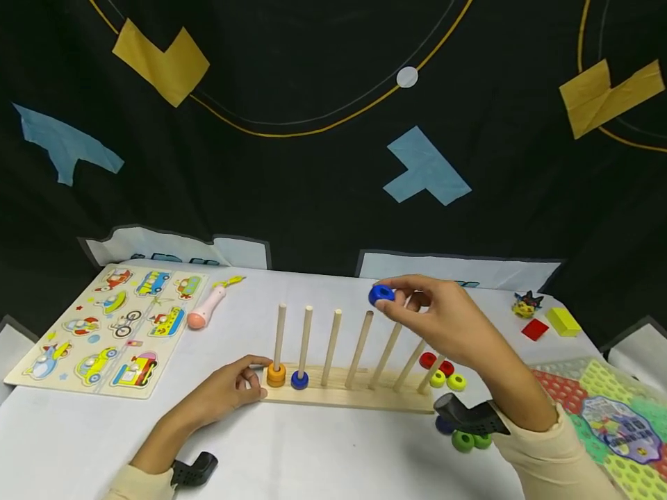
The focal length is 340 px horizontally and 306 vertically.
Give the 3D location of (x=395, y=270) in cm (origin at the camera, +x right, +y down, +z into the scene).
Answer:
(13.9, 5.2, 77.8)

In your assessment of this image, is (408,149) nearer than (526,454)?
No

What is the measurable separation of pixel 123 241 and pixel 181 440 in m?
0.456

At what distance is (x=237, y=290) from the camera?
0.681m

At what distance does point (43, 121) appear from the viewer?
45.1 cm

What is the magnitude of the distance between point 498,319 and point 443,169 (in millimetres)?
387

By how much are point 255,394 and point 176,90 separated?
1.677 feet

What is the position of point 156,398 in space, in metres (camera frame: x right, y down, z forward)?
(-0.266, 0.249, 0.491)

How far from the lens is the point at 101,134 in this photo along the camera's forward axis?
1.587ft

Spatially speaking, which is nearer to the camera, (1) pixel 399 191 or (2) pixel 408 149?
(2) pixel 408 149

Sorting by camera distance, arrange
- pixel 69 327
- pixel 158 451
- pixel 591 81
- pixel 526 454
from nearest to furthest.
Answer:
pixel 526 454, pixel 158 451, pixel 591 81, pixel 69 327

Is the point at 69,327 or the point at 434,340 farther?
the point at 69,327

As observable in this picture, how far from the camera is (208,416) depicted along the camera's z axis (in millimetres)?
423

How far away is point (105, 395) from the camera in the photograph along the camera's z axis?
480 millimetres

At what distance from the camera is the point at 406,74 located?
45.5 cm

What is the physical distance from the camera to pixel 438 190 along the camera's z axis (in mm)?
576

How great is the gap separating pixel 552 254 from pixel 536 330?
6.76 inches

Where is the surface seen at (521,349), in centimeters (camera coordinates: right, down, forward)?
(34.9, 20.8, 65.4)

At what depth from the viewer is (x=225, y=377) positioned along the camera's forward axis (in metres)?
0.470

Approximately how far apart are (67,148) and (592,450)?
917 mm

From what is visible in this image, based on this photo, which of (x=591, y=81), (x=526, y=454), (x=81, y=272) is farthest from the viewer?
(x=81, y=272)

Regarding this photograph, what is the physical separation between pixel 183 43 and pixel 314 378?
0.585 metres

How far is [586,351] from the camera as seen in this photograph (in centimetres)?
65.9
